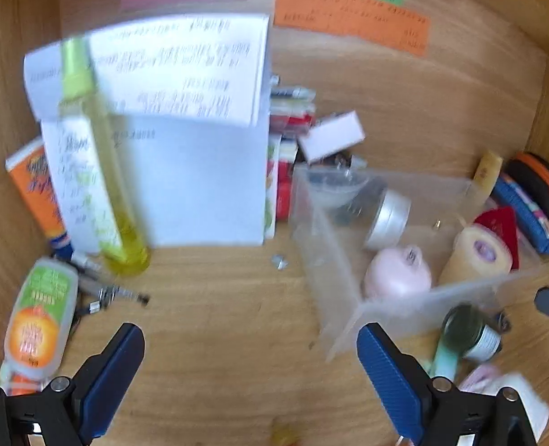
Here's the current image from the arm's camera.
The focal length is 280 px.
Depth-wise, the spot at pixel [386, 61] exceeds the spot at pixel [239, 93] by 14.9 cm.
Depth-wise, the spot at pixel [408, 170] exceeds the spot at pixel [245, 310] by 18.1 cm.
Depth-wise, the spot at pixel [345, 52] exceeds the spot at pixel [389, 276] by 8.0 cm.
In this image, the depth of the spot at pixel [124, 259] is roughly 22.6 cm.
